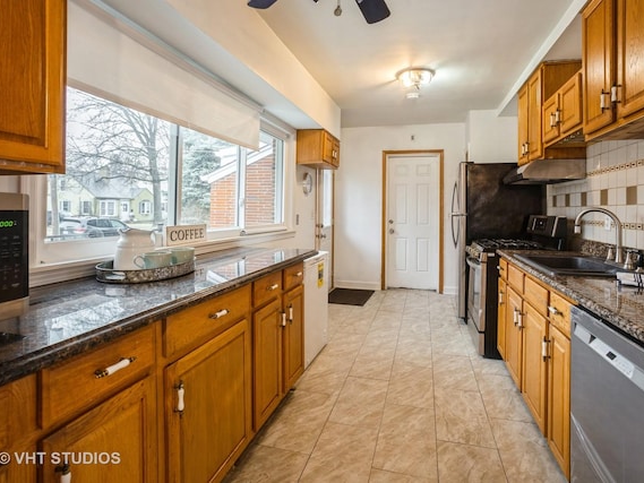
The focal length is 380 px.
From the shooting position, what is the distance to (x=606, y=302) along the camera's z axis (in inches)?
50.3

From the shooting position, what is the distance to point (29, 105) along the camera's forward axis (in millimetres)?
972

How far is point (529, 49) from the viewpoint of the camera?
9.56ft

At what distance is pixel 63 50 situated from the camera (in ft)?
3.50

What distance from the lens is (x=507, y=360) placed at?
104 inches

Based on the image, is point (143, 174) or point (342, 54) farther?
point (342, 54)

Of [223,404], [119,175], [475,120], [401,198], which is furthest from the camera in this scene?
[401,198]

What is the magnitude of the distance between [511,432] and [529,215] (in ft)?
7.95

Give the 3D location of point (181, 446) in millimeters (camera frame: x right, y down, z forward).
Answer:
(-463, 676, 1251)

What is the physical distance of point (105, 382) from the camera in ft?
3.14

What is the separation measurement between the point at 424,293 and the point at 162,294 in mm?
4512

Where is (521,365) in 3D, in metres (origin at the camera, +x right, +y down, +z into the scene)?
(1.19, 0.74, 2.26)

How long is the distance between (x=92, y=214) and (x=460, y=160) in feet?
15.4

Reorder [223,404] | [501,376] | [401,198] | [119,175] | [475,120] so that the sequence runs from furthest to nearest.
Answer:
[401,198]
[475,120]
[501,376]
[119,175]
[223,404]

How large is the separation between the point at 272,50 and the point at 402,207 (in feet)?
11.2

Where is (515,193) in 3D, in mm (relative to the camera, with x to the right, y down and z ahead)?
(1947, -478, 3821)

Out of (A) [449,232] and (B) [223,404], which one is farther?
(A) [449,232]

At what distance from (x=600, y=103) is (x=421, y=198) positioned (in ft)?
12.1

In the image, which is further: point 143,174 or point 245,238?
point 245,238

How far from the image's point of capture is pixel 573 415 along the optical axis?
1.46 m

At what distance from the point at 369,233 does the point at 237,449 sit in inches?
167

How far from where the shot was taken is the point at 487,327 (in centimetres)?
307

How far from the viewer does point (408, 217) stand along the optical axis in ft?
18.2
